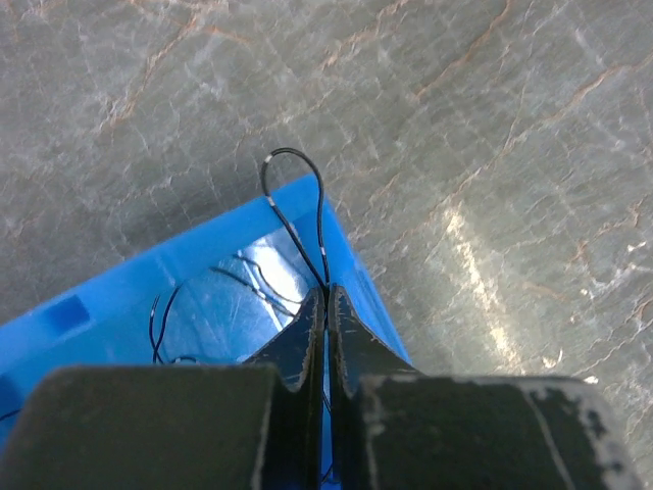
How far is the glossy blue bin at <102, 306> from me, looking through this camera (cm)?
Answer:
9.7 cm
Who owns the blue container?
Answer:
The photo can't tell me that.
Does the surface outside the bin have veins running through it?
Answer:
Yes, it does.
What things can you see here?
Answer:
A black gripper, thin black cables, a blue plastic bin and a grey marbled surface with pale and brownish veins.
